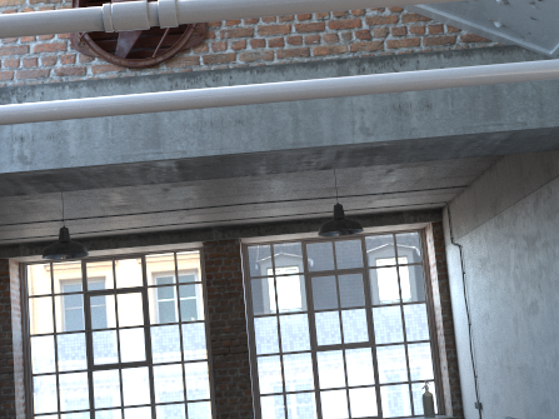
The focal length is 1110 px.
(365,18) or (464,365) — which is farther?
(464,365)

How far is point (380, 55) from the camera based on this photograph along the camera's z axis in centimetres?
848

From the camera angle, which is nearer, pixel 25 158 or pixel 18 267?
pixel 25 158

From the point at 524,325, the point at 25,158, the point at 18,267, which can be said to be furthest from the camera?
the point at 18,267

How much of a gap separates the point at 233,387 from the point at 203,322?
4.38ft

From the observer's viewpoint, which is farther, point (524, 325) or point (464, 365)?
point (464, 365)

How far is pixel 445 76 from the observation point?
5.17 meters

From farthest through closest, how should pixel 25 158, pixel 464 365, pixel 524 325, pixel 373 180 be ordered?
pixel 464 365, pixel 373 180, pixel 524 325, pixel 25 158

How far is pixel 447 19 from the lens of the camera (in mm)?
8506

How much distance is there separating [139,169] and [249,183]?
13.7 feet

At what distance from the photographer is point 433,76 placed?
5.17m

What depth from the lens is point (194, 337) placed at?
1724cm

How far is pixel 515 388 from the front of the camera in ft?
41.7

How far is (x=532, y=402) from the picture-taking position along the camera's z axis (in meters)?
12.0

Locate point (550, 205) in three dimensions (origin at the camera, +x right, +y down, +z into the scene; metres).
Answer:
(2.56, -0.04, 10.50)

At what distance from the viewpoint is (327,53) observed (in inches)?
338

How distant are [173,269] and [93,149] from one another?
360 inches

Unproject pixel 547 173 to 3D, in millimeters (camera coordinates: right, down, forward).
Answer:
(2533, -345, 10522)

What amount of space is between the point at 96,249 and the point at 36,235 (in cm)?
108

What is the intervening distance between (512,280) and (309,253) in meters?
5.46

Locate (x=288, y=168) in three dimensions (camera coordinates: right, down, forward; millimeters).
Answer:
(72, -344, 9212)

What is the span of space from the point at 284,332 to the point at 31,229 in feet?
14.4

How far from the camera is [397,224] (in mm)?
16625
